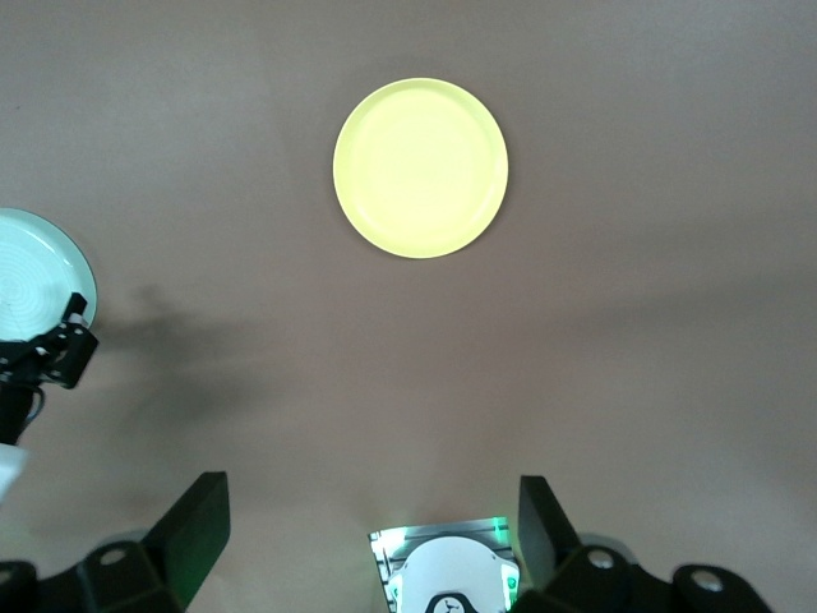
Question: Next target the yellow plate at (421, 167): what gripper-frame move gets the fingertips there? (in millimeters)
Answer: 25 millimeters to the right, 167 millimeters up and 392 millimeters forward in the hand's frame.

